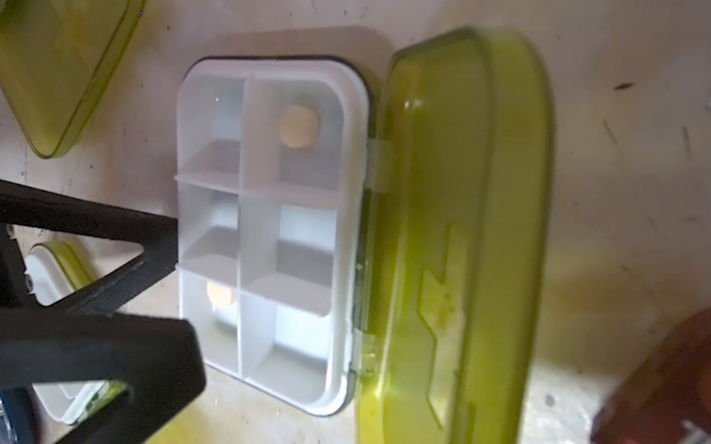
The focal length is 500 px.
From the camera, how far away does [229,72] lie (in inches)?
5.61

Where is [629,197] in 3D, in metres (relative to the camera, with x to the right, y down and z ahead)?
(0.056, -0.005, 0.118)

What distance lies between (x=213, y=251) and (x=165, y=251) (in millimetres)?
21

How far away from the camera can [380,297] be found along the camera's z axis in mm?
137

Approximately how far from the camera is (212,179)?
5.81 inches

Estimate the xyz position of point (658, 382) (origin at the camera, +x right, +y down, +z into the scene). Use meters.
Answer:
(0.054, 0.028, 0.103)

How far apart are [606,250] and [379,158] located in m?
0.06

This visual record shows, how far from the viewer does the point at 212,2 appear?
158mm

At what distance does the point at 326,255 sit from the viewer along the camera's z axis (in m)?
0.14

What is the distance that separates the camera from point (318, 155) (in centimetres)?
13.8

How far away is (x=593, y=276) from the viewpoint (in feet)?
0.40

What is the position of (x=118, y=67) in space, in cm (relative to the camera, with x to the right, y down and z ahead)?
(-9.4, -5.7, 18.3)

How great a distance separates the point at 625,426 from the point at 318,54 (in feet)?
0.36

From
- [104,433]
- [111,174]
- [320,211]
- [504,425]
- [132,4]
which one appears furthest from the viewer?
[111,174]

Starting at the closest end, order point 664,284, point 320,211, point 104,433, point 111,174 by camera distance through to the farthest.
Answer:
1. point 104,433
2. point 664,284
3. point 320,211
4. point 111,174

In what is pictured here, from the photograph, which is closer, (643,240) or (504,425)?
(504,425)

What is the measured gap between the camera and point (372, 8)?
135 mm

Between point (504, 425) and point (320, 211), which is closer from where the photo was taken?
point (504, 425)

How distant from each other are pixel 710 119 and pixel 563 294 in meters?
0.04

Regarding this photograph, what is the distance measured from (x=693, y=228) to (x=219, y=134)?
119mm

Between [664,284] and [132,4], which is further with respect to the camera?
[132,4]

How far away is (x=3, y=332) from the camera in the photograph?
7.8 centimetres

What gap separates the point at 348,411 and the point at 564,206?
8.5cm
